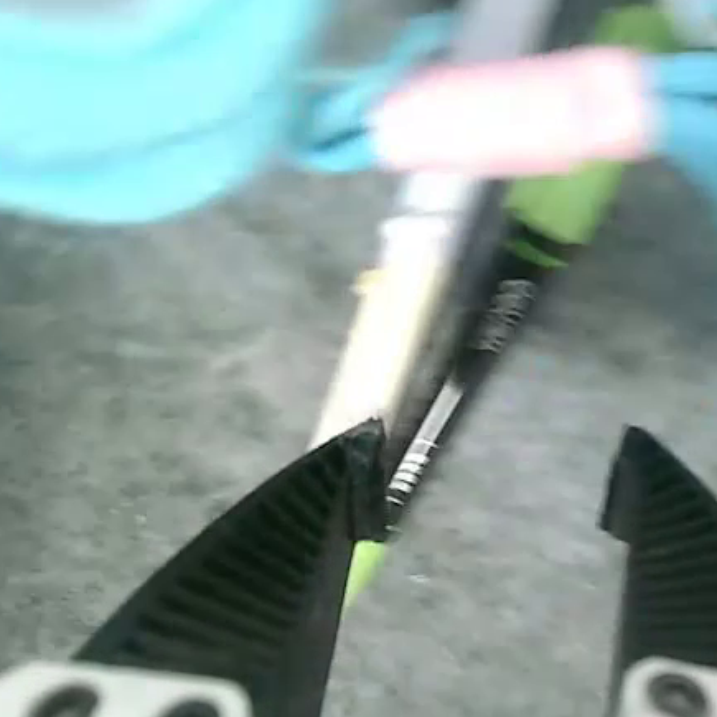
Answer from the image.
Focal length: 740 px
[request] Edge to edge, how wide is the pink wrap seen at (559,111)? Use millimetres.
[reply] Approximately 14mm.
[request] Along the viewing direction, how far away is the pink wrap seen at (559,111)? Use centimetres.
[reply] 9.1cm from the camera.
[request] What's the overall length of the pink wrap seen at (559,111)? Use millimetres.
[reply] It's about 35mm long.
